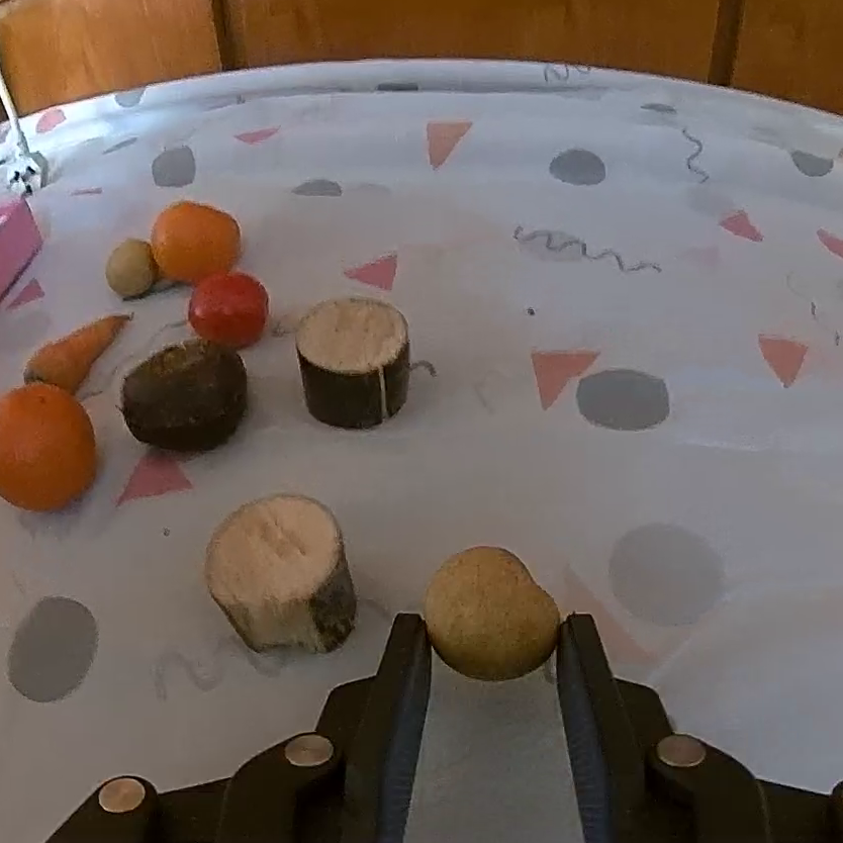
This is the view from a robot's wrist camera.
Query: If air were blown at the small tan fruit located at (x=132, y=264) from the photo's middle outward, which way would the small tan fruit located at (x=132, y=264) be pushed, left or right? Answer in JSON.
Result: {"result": "left"}
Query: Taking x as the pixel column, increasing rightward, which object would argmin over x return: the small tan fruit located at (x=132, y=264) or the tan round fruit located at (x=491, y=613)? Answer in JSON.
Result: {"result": "the small tan fruit"}
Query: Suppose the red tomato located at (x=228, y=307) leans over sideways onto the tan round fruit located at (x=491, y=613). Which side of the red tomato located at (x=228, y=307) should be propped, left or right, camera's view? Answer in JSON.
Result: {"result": "right"}
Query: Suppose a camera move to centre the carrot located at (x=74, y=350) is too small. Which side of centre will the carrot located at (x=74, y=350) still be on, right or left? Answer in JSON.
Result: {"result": "left"}
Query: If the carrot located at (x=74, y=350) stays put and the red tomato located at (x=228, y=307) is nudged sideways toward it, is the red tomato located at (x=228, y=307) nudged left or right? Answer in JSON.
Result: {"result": "left"}
